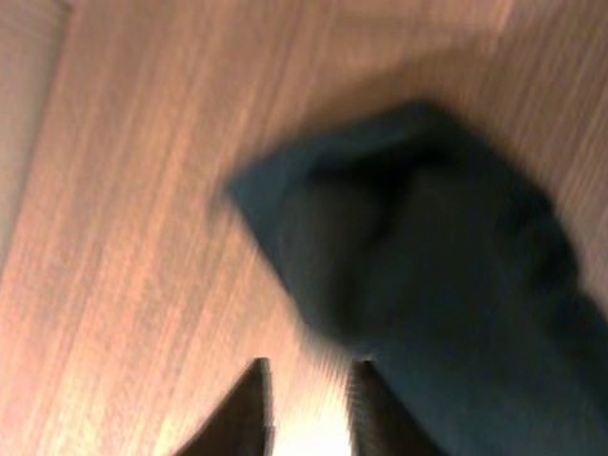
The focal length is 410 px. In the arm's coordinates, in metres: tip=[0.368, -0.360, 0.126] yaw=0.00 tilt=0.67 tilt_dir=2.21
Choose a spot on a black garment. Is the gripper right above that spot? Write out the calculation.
Black garment: at (388, 295)
Spot straight below the gripper: (428, 316)
Gap right in the picture ≈ -0.018 m
Gap up in the picture ≈ 0.011 m
Picture right, in the arm's axes = (cos(yaw), sin(yaw)) = (cos(0.00), sin(0.00)) = (1.000, 0.000)
Picture up, in the arm's axes = (-sin(yaw), cos(yaw)) = (0.000, 1.000)
Move = gap right * picture right + gap up * picture up = -0.018 * (1.000, 0.000) + 0.011 * (0.000, 1.000) = (-0.018, 0.011) m
Goal = tip + move = (0.368, -0.360) + (-0.018, 0.011) = (0.350, -0.349) m
Length of the move = sqrt((-0.018)^2 + 0.011^2) = 0.021 m
Lined up (within 0.02 m)? 0.021 >= 0.02, so no
